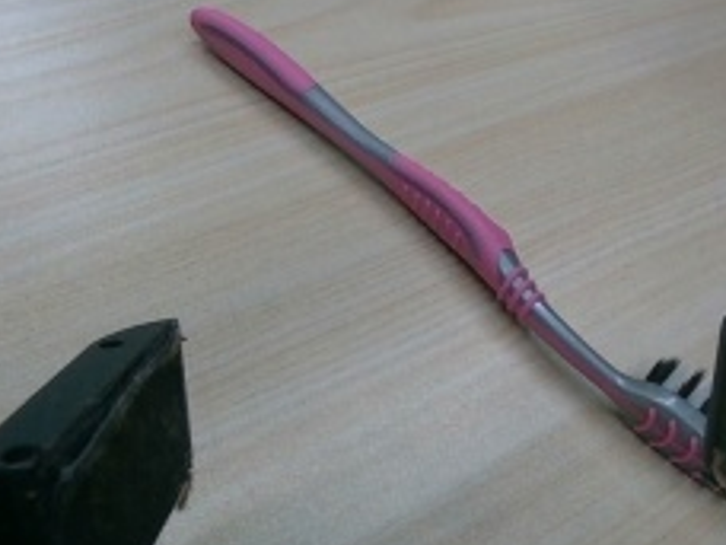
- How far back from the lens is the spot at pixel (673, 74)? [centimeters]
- Roughly 21.9 cm
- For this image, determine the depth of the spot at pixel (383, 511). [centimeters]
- Roughly 12.7 cm
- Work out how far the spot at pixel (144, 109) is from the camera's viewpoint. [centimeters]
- Roughly 18.5 cm
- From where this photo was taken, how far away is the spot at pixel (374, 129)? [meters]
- Roughly 0.189 m
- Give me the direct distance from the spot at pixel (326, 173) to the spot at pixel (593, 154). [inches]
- Roughly 3.0 in
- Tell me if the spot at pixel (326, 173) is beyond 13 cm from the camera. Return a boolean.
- True
